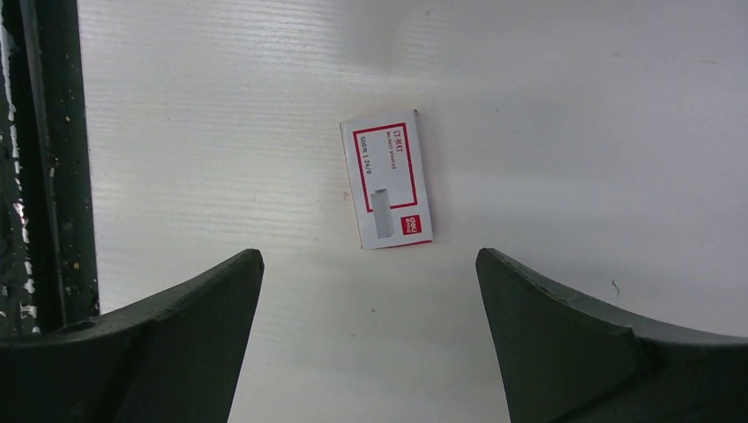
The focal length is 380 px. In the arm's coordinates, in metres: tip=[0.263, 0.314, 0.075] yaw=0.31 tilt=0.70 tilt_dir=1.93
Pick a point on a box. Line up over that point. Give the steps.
Box: pixel (380, 137)
Spot straight below the gripper: (373, 223)
Error right in the image: about 0.003 m
Error up in the image: about 0.046 m
Image right, in the arm's axes = (cos(yaw), sin(yaw)) = (cos(0.31), sin(0.31)) = (0.952, 0.305)
Image up, in the arm's axes = (-sin(yaw), cos(yaw)) = (-0.305, 0.952)
Move = error right * image right + error up * image up = 0.003 * (0.952, 0.305) + 0.046 * (-0.305, 0.952) = (-0.011, 0.045) m
Target = tip + move = (0.263, 0.314) + (-0.011, 0.045) = (0.252, 0.359) m
Distance to move = sqrt((-0.011)^2 + 0.045^2) = 0.046 m
Lined up already (within 0.02 m)? 0.046 >= 0.02, so no
